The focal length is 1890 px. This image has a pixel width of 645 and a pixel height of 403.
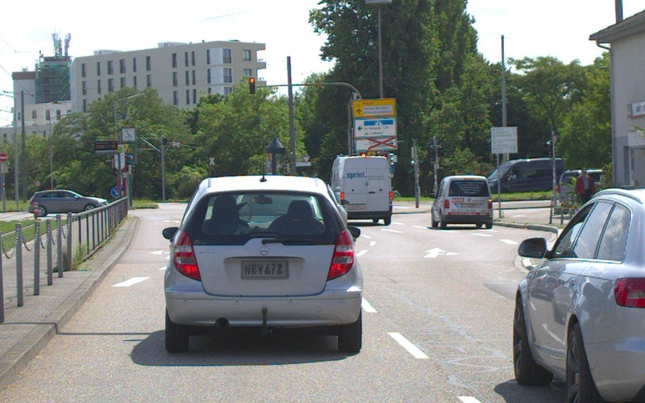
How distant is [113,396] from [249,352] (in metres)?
3.66

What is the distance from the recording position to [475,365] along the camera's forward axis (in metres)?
15.9

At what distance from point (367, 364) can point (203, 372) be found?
1.52 metres

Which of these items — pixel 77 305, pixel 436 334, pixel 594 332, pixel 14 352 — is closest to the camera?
pixel 594 332

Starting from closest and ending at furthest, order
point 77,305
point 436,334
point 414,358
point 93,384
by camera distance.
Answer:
point 93,384
point 414,358
point 436,334
point 77,305

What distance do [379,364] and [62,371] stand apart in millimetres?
2652

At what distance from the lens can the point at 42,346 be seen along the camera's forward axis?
16.1 meters

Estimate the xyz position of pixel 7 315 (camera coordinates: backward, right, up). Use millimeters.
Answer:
(-19695, -3302, -1191)

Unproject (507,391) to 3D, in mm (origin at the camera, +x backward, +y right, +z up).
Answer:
(-13865, 1357, -1386)

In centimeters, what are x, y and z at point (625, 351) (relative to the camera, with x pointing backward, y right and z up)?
(-1029, 165, -81)

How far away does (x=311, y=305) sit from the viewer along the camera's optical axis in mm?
15981

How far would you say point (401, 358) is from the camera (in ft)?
53.6

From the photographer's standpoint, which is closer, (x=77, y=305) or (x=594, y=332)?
(x=594, y=332)

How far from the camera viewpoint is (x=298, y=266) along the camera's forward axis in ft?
52.6

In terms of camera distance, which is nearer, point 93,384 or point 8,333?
point 93,384

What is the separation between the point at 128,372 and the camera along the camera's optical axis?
15.1 meters

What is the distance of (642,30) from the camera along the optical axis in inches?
2669

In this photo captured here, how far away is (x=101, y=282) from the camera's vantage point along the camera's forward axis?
26.4 m

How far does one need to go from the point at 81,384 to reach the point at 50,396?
967 mm

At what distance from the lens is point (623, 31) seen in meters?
72.2

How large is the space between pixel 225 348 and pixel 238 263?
4.48 ft

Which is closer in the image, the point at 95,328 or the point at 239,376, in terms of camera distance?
the point at 239,376

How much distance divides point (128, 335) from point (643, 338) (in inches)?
359
